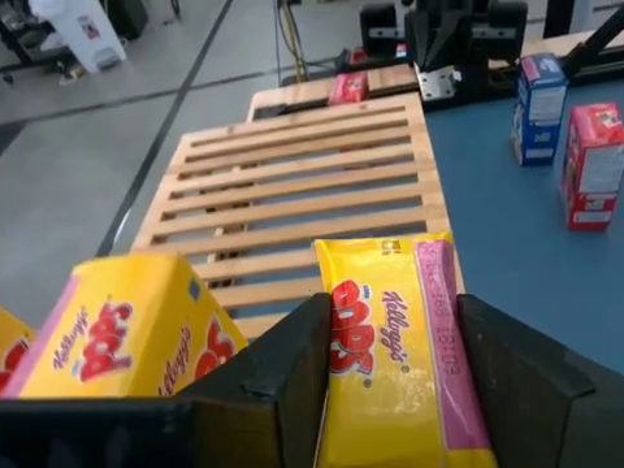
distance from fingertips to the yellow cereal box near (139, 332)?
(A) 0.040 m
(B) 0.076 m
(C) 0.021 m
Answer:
B
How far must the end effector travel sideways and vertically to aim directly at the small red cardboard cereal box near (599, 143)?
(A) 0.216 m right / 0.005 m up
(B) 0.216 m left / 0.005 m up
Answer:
A
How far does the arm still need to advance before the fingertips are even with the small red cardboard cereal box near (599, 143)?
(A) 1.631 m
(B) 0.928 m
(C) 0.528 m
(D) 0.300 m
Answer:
D
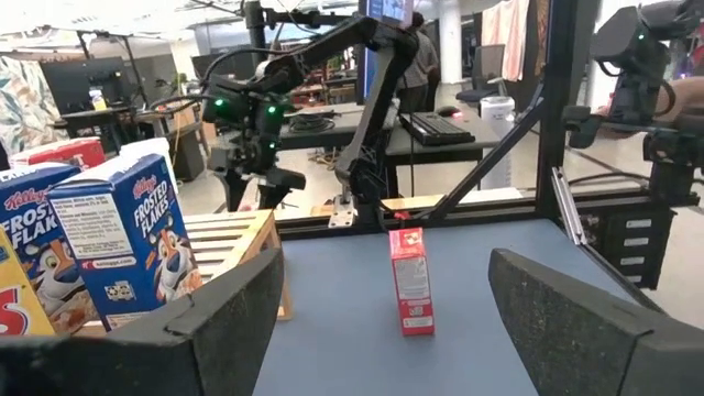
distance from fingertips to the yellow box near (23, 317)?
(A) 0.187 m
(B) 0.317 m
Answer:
A
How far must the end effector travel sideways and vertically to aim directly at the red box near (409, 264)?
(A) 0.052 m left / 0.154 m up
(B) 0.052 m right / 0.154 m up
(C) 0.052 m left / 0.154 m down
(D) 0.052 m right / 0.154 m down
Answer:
D
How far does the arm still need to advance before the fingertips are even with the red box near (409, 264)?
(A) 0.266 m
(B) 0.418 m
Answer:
A
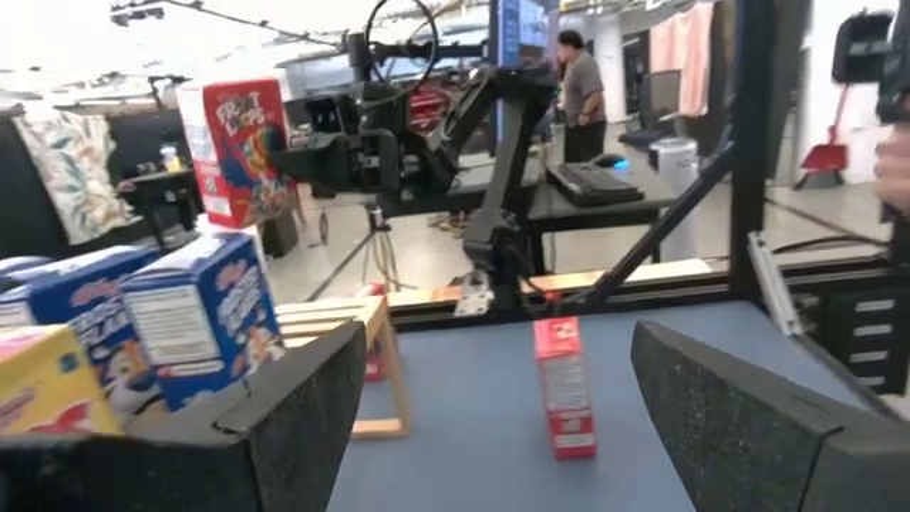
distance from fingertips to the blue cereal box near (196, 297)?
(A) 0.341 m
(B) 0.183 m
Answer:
B
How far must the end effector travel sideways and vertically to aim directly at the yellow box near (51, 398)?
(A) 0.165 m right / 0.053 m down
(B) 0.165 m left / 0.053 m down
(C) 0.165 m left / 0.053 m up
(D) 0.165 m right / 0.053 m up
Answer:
B
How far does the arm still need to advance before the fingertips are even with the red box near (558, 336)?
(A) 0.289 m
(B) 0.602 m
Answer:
A
